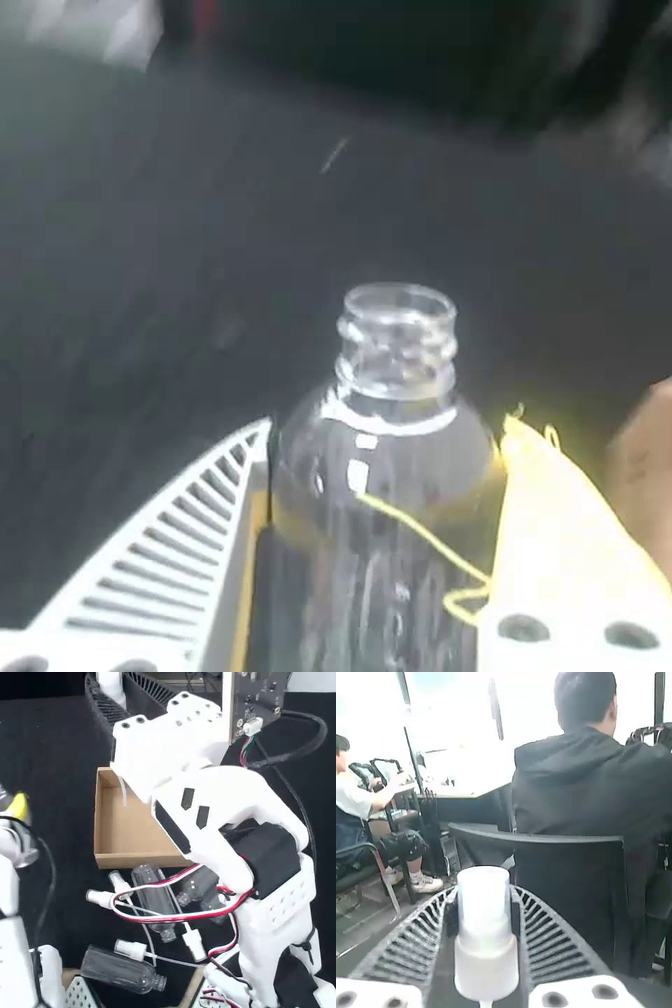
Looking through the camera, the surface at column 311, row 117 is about 44.1 centimeters away.
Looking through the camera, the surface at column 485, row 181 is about 40.9 centimeters away.
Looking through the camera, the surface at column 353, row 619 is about 11.3 centimeters away.
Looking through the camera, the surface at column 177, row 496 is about 10.1 centimeters away.
